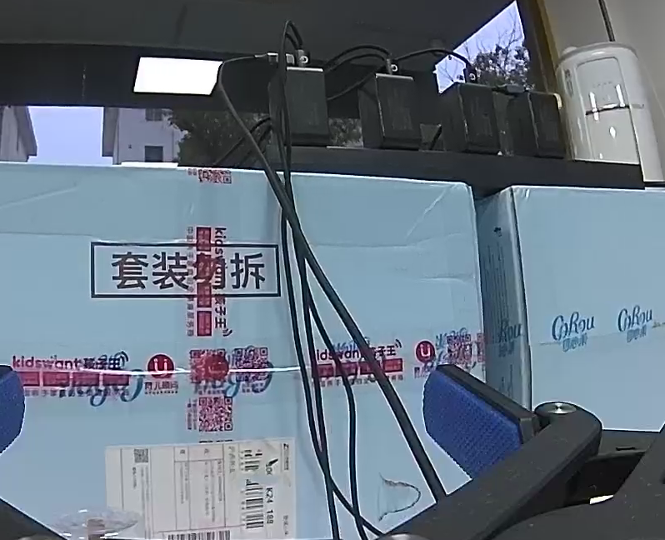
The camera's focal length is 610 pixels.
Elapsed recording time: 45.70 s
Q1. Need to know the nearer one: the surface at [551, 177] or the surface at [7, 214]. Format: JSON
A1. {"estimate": "surface at [7, 214]"}

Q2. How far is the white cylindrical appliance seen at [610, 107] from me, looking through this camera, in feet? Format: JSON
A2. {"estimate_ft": 6.8}

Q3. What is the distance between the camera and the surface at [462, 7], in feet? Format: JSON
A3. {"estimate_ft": 11.3}

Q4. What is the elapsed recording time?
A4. The elapsed recording time is 45.70 s.

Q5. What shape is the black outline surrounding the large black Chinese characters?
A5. The black outline is rectangular.

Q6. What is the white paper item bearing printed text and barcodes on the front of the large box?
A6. A shipping label

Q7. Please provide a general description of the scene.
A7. Large pale blue cardboard boxes stand beneath a dark shelf that holds a row of black power adapters with cables hanging down in front. A white rounded appliance is visible at the upper right, and buildings and trees can be seen through the glass behind. Parts of a black gripper with blue textured pads appear at the lower edges.

